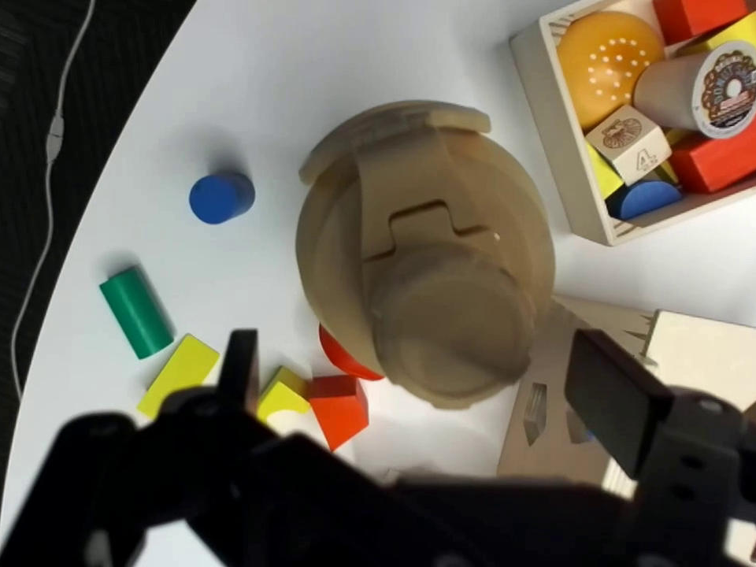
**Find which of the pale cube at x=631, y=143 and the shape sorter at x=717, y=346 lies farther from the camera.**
The pale cube.

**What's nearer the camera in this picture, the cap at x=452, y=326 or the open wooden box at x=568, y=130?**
The cap.

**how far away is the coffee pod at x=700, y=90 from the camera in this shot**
30.7 centimeters.

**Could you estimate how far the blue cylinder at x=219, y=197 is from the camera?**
34.5 centimeters.

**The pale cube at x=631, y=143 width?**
4.1 centimeters.

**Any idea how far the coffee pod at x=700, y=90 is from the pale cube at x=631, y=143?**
4.1 centimeters.

